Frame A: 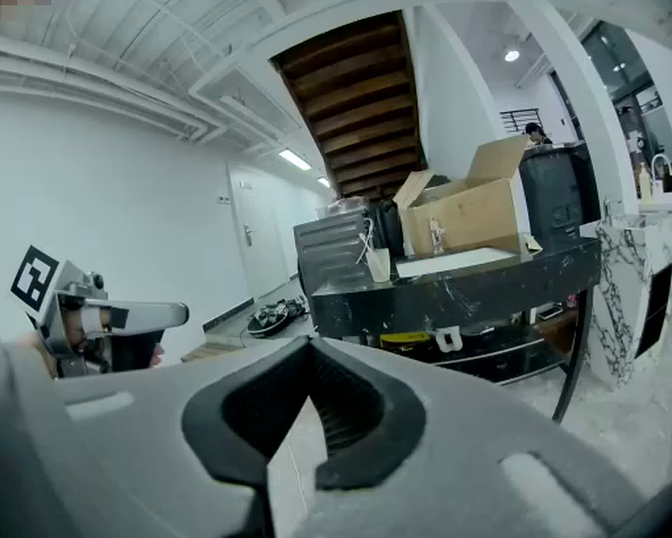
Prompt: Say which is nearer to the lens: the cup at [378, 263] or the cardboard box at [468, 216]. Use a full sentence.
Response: Of the cup at [378, 263] and the cardboard box at [468, 216], the camera is closer to the cup.

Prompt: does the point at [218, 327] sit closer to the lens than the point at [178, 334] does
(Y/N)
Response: N.

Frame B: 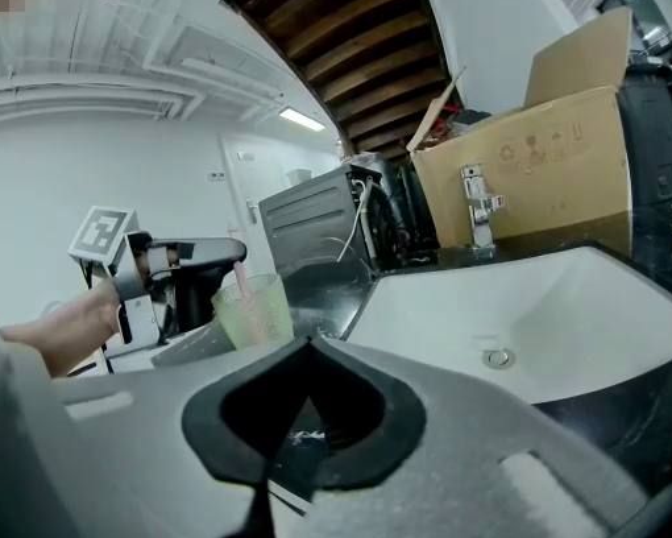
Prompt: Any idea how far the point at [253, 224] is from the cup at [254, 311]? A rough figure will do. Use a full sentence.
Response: Measured in 3D, the distance from the point at [253, 224] to the cup at [254, 311] is 2.5 m.

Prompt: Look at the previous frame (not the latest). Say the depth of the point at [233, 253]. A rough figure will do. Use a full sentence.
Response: From where the picture was taken, the point at [233, 253] is about 2.4 m away.

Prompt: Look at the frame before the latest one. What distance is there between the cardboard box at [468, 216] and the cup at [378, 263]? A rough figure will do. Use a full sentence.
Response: A string stretched from the cardboard box at [468, 216] to the cup at [378, 263] would measure 0.6 m.

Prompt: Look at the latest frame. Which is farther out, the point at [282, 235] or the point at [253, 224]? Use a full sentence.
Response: Between the point at [253, 224] and the point at [282, 235], the one that lies farther from the camera is the point at [253, 224].

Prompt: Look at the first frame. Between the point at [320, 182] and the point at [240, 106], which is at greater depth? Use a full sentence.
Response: Of the point at [320, 182] and the point at [240, 106], the camera is farther from the point at [320, 182].

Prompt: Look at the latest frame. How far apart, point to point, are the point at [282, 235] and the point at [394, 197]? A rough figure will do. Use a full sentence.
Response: The point at [394, 197] lies at a distance from the point at [282, 235] of about 1.0 m.

